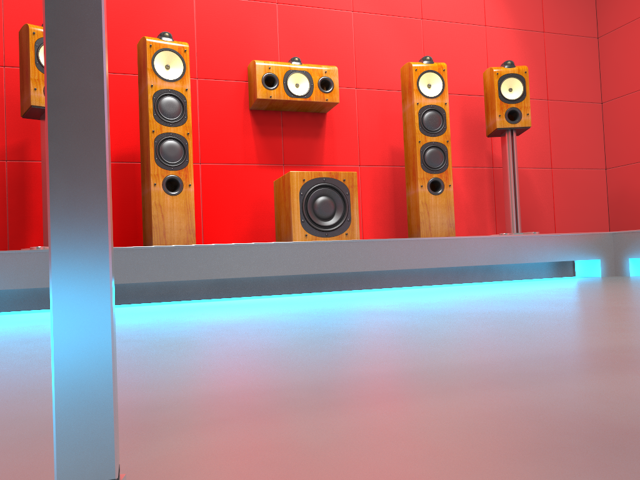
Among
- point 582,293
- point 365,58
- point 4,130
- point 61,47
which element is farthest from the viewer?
point 365,58

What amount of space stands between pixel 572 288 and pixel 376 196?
1499 mm

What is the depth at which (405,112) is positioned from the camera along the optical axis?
3270mm

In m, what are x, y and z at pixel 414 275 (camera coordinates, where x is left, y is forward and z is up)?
(-0.51, 2.96, -0.19)

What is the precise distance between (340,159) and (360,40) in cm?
79

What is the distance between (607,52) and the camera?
13.5 ft

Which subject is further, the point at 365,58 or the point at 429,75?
the point at 365,58

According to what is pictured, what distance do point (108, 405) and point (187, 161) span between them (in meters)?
2.56

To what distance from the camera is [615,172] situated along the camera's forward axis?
13.4 ft

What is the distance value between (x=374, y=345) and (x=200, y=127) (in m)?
2.48

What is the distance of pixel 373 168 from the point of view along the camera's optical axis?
3.56 m

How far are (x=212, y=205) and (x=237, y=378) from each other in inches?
98.9

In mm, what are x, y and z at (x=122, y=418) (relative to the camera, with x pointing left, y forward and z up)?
(219, 615, -198)

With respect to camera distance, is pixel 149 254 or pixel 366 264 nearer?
pixel 149 254

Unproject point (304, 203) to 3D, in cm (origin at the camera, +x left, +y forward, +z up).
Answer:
(8, 275, 18)

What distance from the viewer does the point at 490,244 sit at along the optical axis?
2887mm

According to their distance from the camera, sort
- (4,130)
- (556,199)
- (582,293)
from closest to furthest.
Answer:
(582,293) → (4,130) → (556,199)

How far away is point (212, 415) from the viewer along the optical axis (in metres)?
0.61

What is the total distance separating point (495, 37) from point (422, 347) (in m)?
3.48

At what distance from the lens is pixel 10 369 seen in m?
0.95

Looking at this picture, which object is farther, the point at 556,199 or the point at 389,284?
the point at 556,199

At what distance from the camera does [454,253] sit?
2817mm

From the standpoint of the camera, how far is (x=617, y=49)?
4.04 meters
